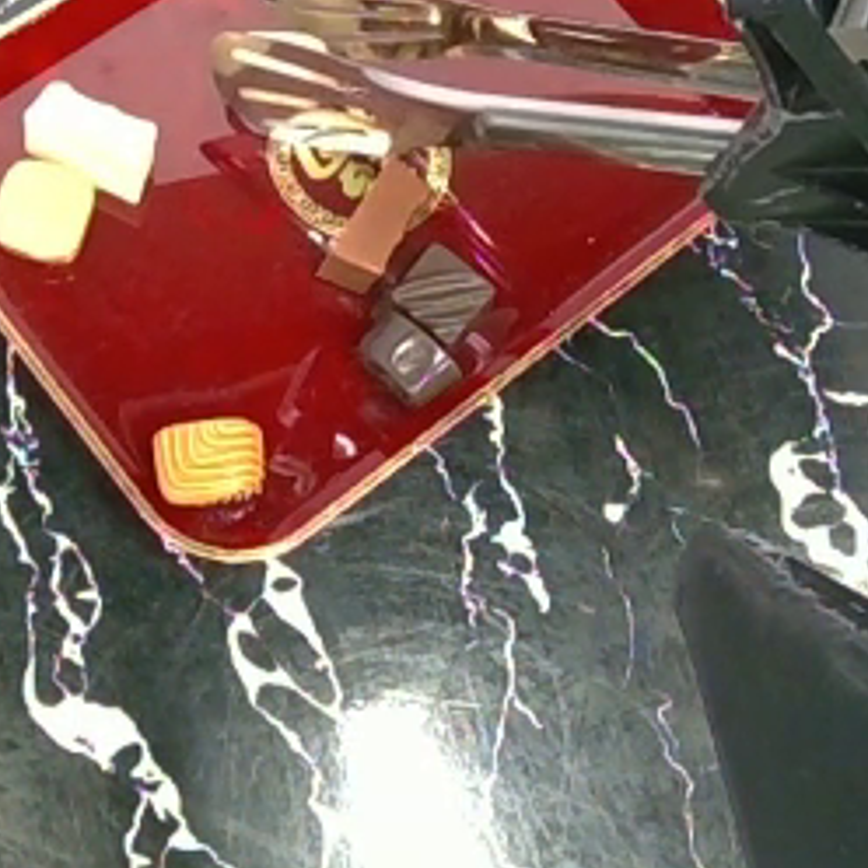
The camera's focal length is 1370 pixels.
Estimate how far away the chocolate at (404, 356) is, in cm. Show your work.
Physical span ~ 2.5 cm
Opposite edges: (375, 327), (441, 394)
Span in the image = sqrt((441 - 375)**2 + (394 - 327)**2) = 94 px
Depth = focal length * physical span / span in the image = 1370 * 2.5 / 94 = 36.4 cm
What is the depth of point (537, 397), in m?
0.396
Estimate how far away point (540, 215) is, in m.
0.410
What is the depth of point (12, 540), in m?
0.365
